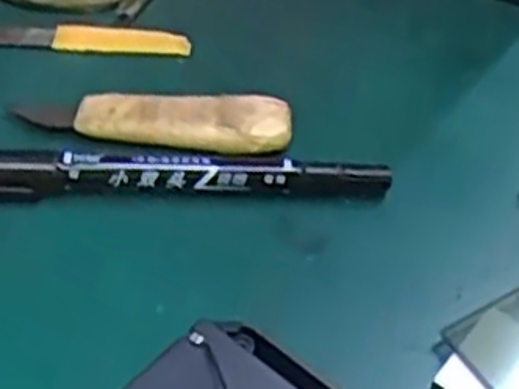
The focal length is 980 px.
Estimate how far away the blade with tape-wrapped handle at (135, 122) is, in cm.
29.0
